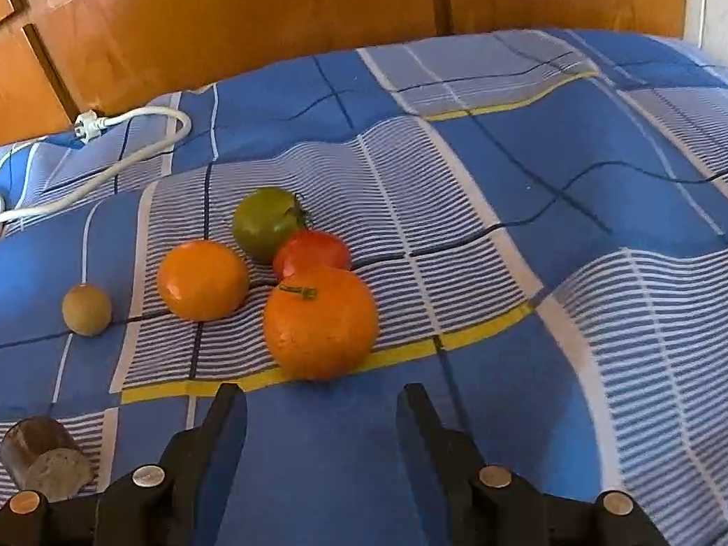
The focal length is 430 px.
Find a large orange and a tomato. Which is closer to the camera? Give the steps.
Large orange: at (320, 321), depth: about 13.2 cm
Tomato: at (312, 252), depth: about 16.6 cm
Compare the depths: 13.2 < 16.6
Closer to the camera: large orange
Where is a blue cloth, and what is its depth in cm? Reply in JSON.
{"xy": [679, 280], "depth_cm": 11.9}
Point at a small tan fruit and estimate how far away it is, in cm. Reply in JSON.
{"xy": [87, 308], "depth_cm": 18.3}
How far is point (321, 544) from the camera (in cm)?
10.7
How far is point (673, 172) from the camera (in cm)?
17.1
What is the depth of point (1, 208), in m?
0.323
